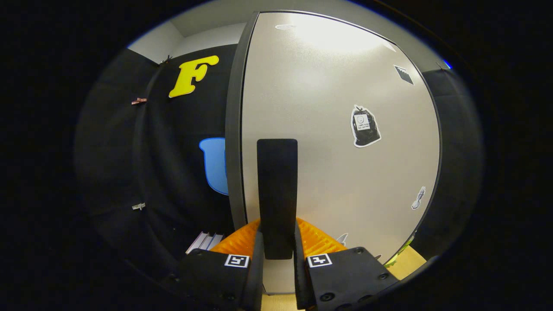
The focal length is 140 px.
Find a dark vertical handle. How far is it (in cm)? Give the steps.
Location: (277, 150)
Edges: (259, 199), (296, 199)
Size in pixels = 296 - 259 = 37 px
Real size ~ 2.8 cm
Depth = focal length * real size / size in pixels = 140 * 2.8 / 37 = 10.6 cm
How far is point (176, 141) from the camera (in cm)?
54.8
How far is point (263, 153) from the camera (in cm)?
9.7
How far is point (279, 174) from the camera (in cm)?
9.9
